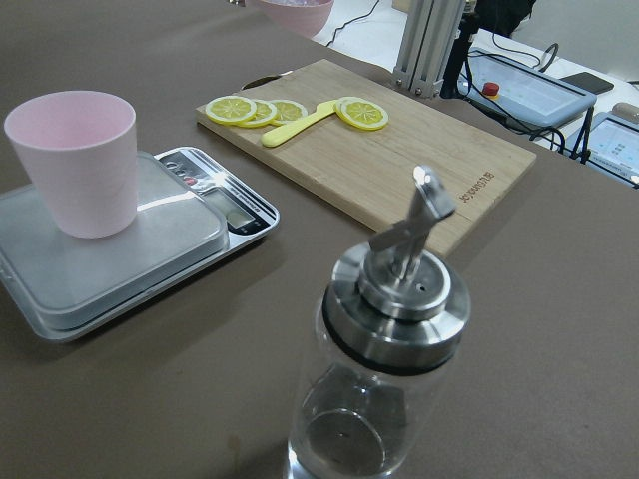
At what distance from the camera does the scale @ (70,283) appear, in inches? ~12 inches
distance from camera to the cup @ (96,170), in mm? ~288 millimetres
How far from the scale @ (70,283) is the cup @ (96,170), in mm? ~79 millimetres
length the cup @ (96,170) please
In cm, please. ~10 centimetres
